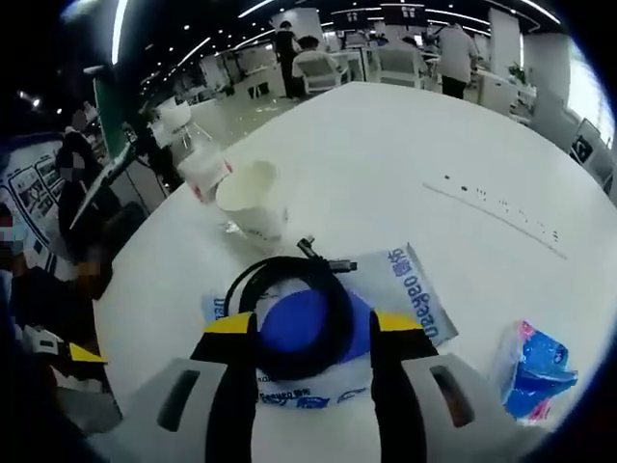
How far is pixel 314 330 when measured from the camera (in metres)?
0.153

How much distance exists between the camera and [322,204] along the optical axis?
0.863ft

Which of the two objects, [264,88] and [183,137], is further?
[264,88]

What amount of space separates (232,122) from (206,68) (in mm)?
2482

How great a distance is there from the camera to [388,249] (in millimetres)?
186

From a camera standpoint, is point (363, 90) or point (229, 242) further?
point (363, 90)

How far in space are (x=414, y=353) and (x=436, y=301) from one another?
9.7 cm

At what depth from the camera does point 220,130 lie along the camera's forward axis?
1561 mm

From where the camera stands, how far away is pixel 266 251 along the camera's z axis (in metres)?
0.227

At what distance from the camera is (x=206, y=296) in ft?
0.671

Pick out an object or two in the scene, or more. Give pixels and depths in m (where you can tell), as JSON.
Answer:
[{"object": "blue-and-white plastic packet", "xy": [405, 289], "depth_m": 0.157}, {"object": "coiled black cable", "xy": [289, 318]}]

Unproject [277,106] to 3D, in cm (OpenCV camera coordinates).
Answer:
(-58.6, -207.8, 298.6)

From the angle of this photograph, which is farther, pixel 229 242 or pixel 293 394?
pixel 229 242

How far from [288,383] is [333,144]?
0.373 metres

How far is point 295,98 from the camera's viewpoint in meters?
2.923

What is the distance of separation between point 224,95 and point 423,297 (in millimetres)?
5807

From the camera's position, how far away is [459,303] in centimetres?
14.7

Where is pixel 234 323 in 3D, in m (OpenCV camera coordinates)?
(-0.037, 0.045, 0.084)
